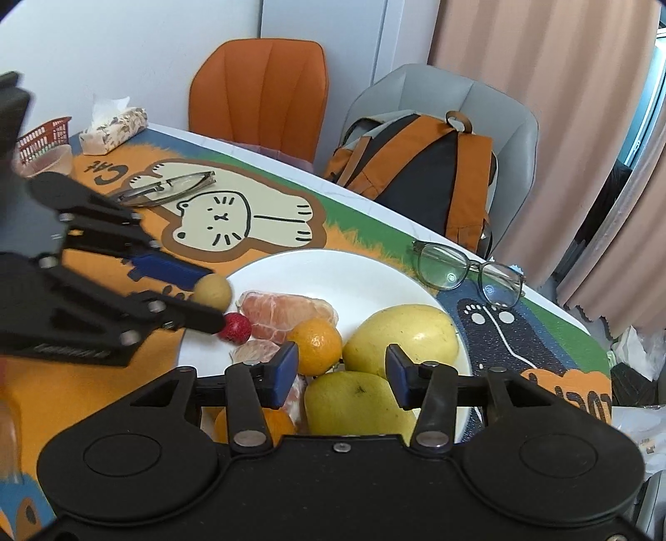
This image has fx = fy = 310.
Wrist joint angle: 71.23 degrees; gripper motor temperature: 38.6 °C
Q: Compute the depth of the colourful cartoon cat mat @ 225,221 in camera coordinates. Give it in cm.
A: 34.0 cm
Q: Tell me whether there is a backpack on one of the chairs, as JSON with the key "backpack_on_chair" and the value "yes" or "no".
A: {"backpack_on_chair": "yes"}
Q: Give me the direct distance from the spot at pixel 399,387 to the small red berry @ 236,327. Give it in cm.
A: 14.2 cm
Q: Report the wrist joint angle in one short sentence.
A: The wrist joint angle is 71.23 degrees.
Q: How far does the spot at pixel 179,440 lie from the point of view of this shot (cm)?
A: 4.9 cm
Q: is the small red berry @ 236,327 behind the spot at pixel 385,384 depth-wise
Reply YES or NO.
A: YES
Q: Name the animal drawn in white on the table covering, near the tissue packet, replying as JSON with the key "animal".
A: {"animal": "cat"}
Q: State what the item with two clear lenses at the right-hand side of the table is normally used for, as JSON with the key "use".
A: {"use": "helping someone see more clearly"}
